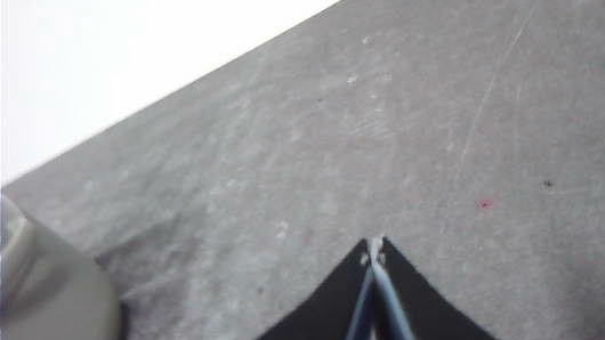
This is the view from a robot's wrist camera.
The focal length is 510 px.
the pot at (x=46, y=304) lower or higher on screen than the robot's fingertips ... lower
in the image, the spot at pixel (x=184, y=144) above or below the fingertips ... above
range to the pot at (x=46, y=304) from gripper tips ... 27 cm
